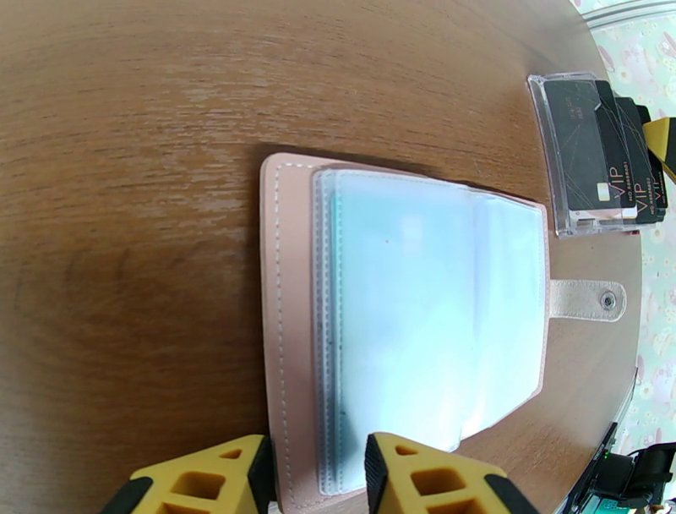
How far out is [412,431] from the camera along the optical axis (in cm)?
10.4

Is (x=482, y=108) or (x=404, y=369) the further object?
(x=482, y=108)

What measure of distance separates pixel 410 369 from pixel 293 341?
0.039 m

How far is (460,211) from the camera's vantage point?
0.112 metres

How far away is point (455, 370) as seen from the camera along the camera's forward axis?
0.371 ft

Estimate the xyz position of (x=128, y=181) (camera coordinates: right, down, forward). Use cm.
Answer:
(-4.5, -1.9, 7.0)

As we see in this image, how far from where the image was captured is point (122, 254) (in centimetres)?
7.1

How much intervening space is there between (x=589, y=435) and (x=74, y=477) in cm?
41.2

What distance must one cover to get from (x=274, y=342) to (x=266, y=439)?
2.6 centimetres

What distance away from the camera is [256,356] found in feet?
0.285

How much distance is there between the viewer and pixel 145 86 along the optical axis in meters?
0.071

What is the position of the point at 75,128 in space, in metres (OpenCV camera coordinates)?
(-0.058, -0.033, 0.062)

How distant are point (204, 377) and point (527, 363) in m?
0.146

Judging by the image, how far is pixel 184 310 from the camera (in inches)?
3.07

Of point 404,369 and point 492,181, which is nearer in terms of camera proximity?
point 404,369

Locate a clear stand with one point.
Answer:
(583,224)

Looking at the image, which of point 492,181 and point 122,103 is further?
point 492,181

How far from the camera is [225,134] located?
82 millimetres
